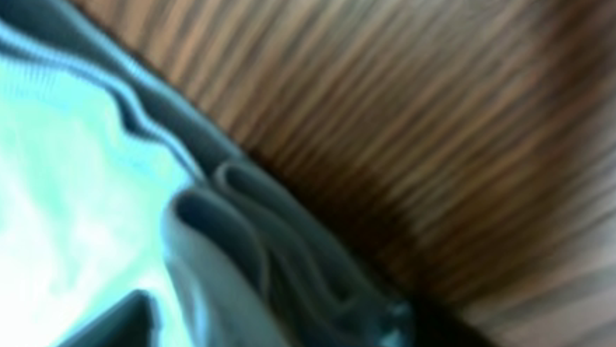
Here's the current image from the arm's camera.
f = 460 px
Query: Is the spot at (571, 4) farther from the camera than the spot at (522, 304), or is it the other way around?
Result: The spot at (522, 304)
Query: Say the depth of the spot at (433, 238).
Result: 0.088 m
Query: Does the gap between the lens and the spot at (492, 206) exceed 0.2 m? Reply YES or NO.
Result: NO
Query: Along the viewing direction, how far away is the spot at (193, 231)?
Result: 0.086 m
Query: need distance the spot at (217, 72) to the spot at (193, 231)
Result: 0.030 m
